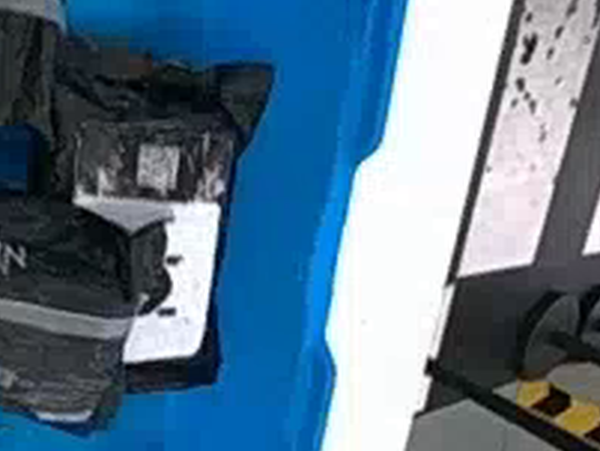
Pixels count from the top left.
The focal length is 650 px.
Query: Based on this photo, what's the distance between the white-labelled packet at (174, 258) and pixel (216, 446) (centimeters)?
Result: 11 cm
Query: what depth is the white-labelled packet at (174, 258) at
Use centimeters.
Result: 23 cm
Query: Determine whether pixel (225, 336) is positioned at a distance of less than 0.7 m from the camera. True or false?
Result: true
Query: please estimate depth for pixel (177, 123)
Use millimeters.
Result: 222 mm
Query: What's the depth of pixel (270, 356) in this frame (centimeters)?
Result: 26 cm
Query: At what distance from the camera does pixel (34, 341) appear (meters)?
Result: 0.19 m
